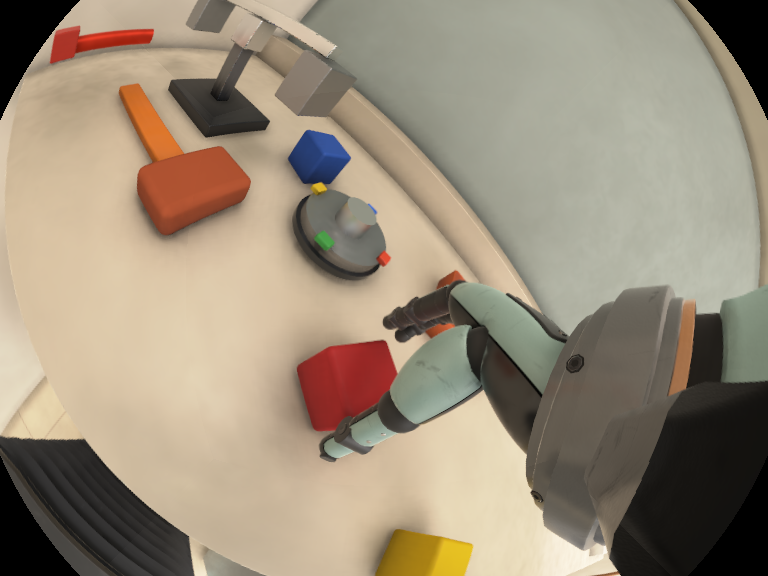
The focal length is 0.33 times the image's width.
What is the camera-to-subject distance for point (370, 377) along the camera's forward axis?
14.5 centimetres

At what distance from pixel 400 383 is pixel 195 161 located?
0.703 ft

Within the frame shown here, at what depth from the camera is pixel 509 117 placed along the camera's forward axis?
0.378 metres

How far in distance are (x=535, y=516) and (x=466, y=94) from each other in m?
0.814

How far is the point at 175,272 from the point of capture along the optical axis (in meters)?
0.132

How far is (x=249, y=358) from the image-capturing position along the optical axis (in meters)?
0.146

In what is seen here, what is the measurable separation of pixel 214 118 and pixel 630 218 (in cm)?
76.6

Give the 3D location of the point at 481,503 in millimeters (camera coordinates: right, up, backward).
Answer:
(116, -257, -207)

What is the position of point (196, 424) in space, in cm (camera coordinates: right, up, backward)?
(-10.7, -7.8, -10.1)

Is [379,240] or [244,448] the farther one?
[379,240]

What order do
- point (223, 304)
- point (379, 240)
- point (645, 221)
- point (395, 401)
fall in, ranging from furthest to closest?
1. point (645, 221)
2. point (379, 240)
3. point (223, 304)
4. point (395, 401)

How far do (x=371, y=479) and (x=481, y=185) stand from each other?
531 millimetres

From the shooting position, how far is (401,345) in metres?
0.255

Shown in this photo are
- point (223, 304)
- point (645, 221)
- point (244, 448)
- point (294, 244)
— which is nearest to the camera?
point (244, 448)

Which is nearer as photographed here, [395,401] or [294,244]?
[395,401]

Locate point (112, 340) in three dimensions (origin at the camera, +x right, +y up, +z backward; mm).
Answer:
(-158, -30, -83)

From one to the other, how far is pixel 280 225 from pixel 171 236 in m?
0.104

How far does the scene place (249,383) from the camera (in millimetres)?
138

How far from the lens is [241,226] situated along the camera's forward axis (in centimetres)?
18.8

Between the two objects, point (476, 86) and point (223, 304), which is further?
point (476, 86)

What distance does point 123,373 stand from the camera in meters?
0.081

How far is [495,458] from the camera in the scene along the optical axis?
0.266 metres

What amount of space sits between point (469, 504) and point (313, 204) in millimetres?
362
